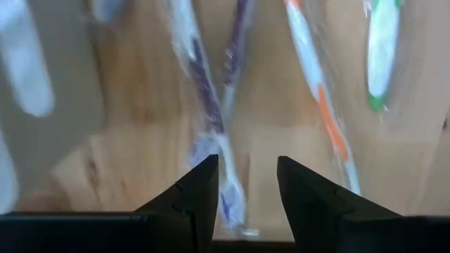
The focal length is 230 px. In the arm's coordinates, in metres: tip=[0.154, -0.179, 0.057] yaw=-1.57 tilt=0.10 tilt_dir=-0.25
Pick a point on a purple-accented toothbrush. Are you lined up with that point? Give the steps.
Purple-accented toothbrush: pixel (209, 120)
Going straight down, the gripper lands at: (238, 134)
Gap right in the picture ~ -0.021 m
Gap up in the picture ~ 0.011 m
Picture right, in the arm's axes = (cos(yaw), sin(yaw)) = (cos(-1.57), sin(-1.57)) = (0.001, -1.000)
Picture up, in the arm's axes = (-sin(yaw), cos(yaw)) = (1.000, 0.001)
Move = gap right * picture right + gap up * picture up = -0.021 * (0.001, -1.000) + 0.011 * (1.000, 0.001) = (0.011, 0.021) m
New position = tip + move = (0.154, -0.179) + (0.011, 0.021) = (0.165, -0.158) m
Length of the move = sqrt(0.011**2 + 0.021**2) = 0.024 m
Lined up (within 0.02 m)? 0.024 >= 0.02, so no
